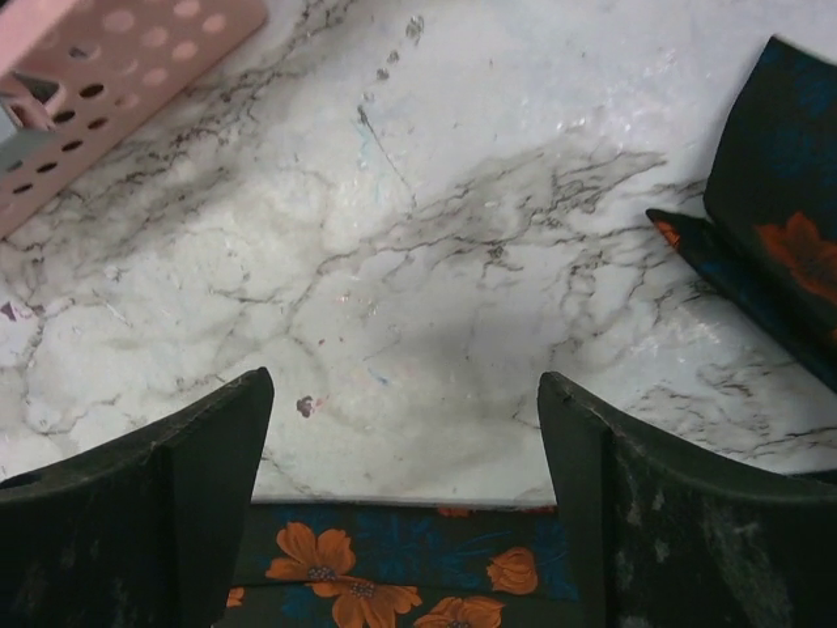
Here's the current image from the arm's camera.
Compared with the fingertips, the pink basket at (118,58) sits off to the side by nine centimetres to the left.
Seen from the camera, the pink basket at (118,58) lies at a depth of sixteen centimetres.
